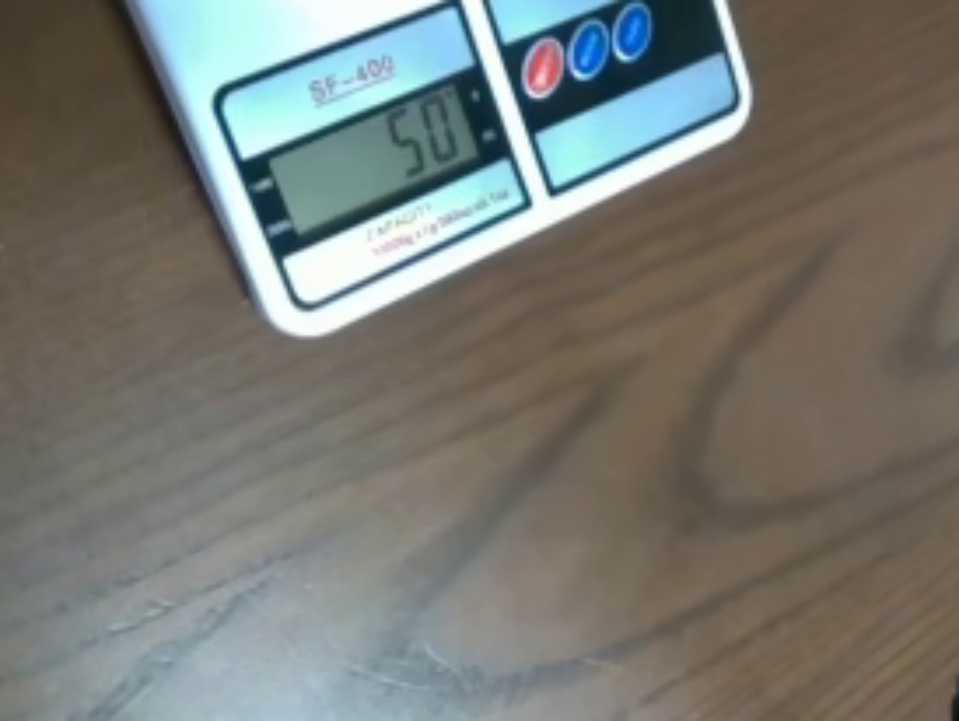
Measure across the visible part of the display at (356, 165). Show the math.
Actual size ~ 5.0 cm
Edge pixels: (284, 196), (468, 118)
Size in pixels = sqrt((468 - 284)**2 + (196 - 118)**2) = 200 px
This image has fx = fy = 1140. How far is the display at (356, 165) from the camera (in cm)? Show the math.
Distance = focal length * actual size / size in pixels = 1140 * 5.0 / 200 = 28.5 cm
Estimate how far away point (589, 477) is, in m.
0.310
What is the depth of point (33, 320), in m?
0.258
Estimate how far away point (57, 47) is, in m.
0.263
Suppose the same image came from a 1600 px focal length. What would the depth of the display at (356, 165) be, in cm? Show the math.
Distance = focal length * actual size / size in pixels = 1600 * 5.0 / 200 = 40.0 cm
